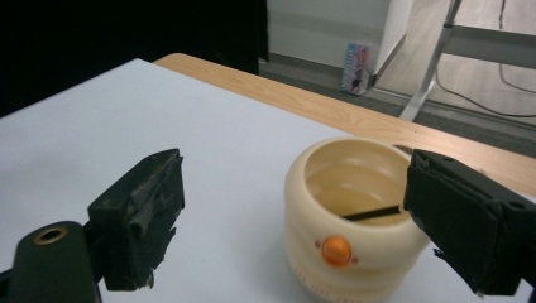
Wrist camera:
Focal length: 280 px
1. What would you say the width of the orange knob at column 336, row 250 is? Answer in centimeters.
1.7 cm
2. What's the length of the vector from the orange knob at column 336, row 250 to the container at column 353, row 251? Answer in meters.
0.009 m
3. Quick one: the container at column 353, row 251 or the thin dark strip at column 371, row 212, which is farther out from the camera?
The thin dark strip
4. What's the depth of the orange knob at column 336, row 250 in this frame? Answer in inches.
6.1 in
